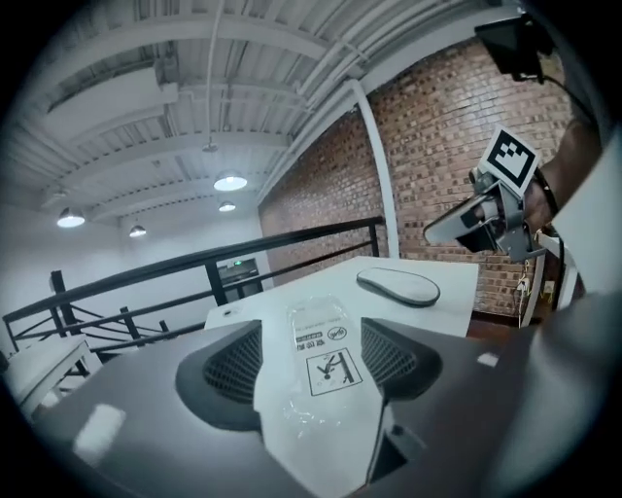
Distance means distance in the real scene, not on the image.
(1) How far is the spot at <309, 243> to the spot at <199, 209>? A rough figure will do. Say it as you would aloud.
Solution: Four hundred sixty-six centimetres.
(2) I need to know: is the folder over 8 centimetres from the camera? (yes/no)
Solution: Not visible.
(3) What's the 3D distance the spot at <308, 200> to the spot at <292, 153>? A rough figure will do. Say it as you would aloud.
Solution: One hundred six centimetres.
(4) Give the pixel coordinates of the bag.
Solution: <317, 361>
